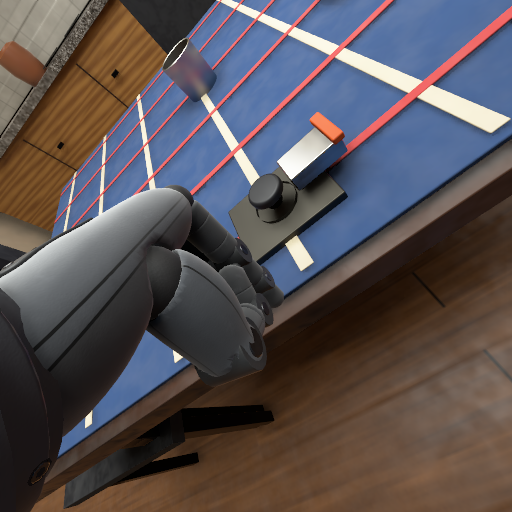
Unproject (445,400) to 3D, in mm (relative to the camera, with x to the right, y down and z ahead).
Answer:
(517, 394, 732)

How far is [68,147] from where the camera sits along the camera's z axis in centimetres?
242.4

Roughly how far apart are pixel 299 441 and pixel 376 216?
0.94 meters

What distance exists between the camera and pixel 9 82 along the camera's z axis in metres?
2.46

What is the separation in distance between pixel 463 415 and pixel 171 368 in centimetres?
79.6

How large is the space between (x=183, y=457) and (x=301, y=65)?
4.291ft

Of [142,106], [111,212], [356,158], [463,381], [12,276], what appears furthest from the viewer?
[142,106]

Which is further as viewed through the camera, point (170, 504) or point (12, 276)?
point (170, 504)

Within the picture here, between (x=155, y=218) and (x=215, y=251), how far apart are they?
0.174ft

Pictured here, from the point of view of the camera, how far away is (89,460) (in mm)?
389

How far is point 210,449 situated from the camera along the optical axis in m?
1.09

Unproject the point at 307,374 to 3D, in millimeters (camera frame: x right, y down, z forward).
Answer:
(187, 430, 975)

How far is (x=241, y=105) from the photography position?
1.551 ft

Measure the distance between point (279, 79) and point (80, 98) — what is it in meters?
2.52

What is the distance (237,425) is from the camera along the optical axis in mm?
822

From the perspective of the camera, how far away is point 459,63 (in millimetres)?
257

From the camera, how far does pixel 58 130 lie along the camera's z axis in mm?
2309

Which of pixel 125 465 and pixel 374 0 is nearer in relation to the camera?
pixel 374 0

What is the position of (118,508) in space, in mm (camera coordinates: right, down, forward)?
(-637, 1170, 1245)

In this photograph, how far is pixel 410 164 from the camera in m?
0.25

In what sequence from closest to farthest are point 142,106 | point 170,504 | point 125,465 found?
point 125,465 → point 142,106 → point 170,504

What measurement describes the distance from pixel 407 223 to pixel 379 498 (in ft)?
2.88
